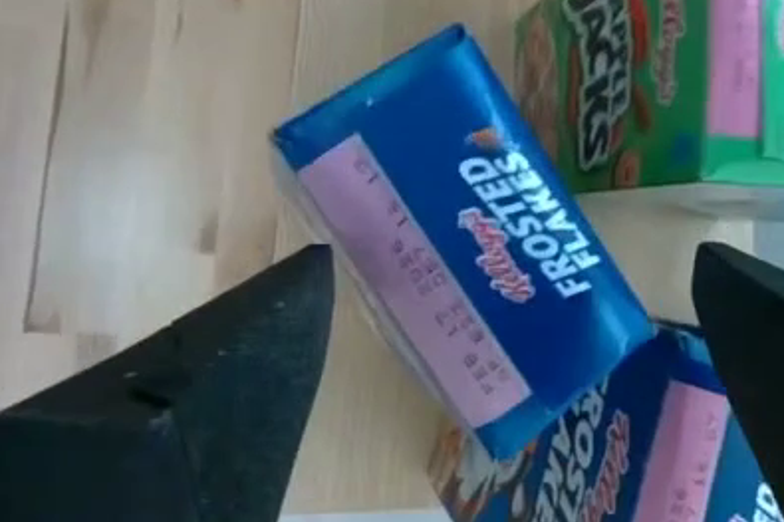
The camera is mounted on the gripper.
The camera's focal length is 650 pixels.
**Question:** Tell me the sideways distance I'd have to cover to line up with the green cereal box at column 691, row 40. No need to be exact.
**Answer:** 4 cm right

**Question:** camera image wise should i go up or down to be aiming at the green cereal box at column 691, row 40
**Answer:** up

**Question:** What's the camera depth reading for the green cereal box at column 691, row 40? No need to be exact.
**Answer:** 14 cm

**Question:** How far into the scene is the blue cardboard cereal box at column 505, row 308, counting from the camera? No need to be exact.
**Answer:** 11 cm

